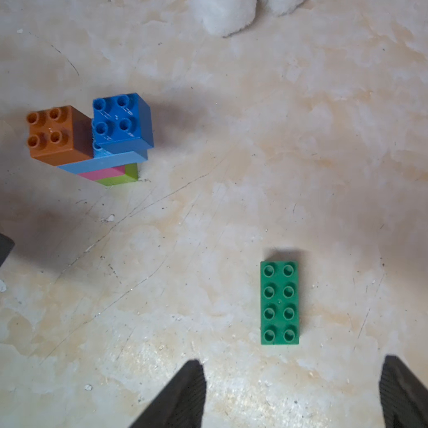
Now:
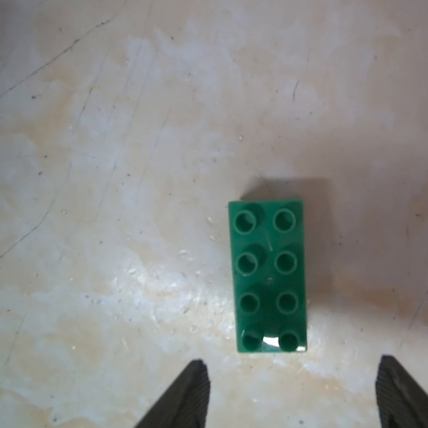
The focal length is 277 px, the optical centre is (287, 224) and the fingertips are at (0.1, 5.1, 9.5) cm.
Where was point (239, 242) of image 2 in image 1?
[265, 281]
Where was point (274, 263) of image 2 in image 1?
[282, 292]
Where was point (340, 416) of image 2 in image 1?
[320, 398]
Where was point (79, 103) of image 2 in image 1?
[186, 211]
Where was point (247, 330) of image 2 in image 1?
[267, 329]
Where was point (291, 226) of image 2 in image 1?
[291, 273]
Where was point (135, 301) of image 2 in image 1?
[201, 319]
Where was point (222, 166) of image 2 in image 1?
[256, 244]
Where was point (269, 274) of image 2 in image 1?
[280, 298]
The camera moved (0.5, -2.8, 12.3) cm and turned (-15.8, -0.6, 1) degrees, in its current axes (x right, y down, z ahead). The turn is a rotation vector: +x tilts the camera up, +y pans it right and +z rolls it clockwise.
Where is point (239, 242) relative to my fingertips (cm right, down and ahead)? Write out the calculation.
Same point in image 1: (265, 281)
Lens distortion: small, but non-square pixels can throw off triangulation
Depth ≈ 12.2 cm
Right of the camera = (x - centre x) × depth / focal length = (239 - 287) × 12.2 / 277 = -2.1 cm
Down from the camera = (y - centre y) × depth / focal length = (242 - 224) × 12.2 / 277 = 0.8 cm
Offset = (right, down, depth) - fingertips = (-2.1, 0.8, 12.2) - (0.1, 5.1, 9.5) = (-2.2, -4.3, 2.7) cm
Would the fingertips close on that exact spot? no
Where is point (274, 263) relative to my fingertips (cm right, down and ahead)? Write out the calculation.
Same point in image 1: (282, 292)
Lens distortion: small, but non-square pixels can throw off triangulation
Depth ≈ 12.2 cm
Right of the camera = (x - centre x) × depth / focal length = (274 - 287) × 12.2 / 277 = -0.6 cm
Down from the camera = (y - centre y) × depth / focal length = (263 - 224) × 12.2 / 277 = 1.7 cm
Offset = (right, down, depth) - fingertips = (-0.6, 1.7, 12.2) - (0.1, 5.1, 9.5) = (-0.7, -3.4, 2.7) cm
Would the fingertips close on that exact spot? no
